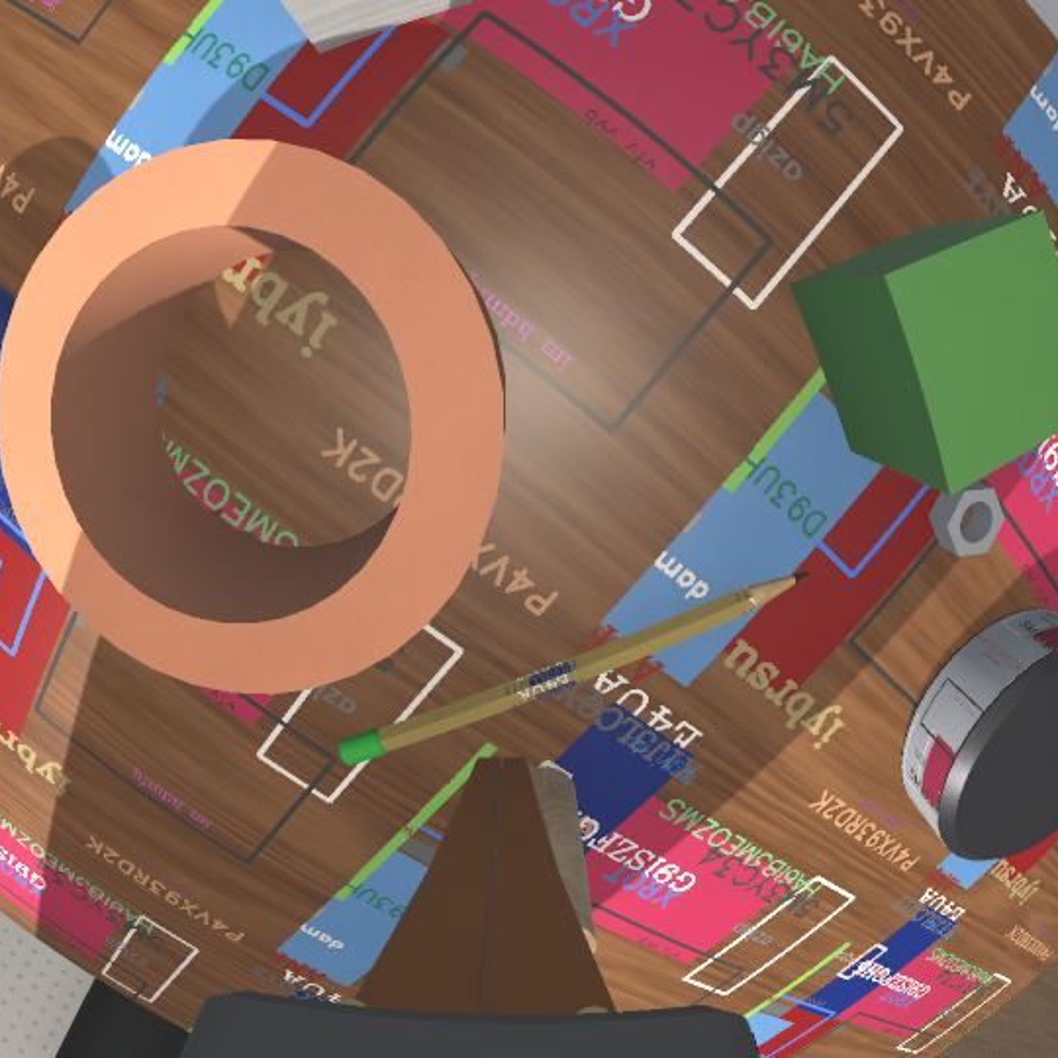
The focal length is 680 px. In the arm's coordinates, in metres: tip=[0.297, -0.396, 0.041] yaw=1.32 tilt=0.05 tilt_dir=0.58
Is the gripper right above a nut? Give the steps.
Nut: at (976, 526)
Going straight down, the gripper lands at: (502, 736)
Error right in the picture: about 0.141 m
Error up in the picture: about 0.060 m
Picture right, in the arm's axes = (cos(yaw), sin(yaw)) = (cos(1.32), sin(1.32)) = (0.248, 0.969)
Picture up, in the arm's axes = (-sin(yaw), cos(yaw)) = (-0.969, 0.248)
Move = error right * picture right + error up * picture up = 0.141 * (0.248, 0.969) + 0.060 * (-0.969, 0.248) = (-0.023, 0.152) m
Goal = tip + move = (0.297, -0.396) + (-0.023, 0.152) = (0.274, -0.244) m
Distance to move = sqrt((-0.023)^2 + 0.152^2) = 0.154 m
Lined up (within 0.02 m)? 0.154 >= 0.02, so no
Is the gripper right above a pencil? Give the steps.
Pencil: at (565, 673)
Going straight down, the gripper lands at: (502, 736)
Error right in the picture: about 0.018 m
Error up in the picture: about 0.024 m
Picture right, in the arm's axes = (cos(yaw), sin(yaw)) = (cos(1.32), sin(1.32)) = (0.248, 0.969)
Picture up, in the arm's axes = (-sin(yaw), cos(yaw)) = (-0.969, 0.248)
Move = error right * picture right + error up * picture up = 0.018 * (0.248, 0.969) + 0.024 * (-0.969, 0.248) = (-0.019, 0.023) m
Goal = tip + move = (0.297, -0.396) + (-0.019, 0.023) = (0.278, -0.373) m
Distance to move = sqrt((-0.019)^2 + 0.023^2) = 0.030 m
Lined up (within 0.02 m)? 0.030 >= 0.02, so no
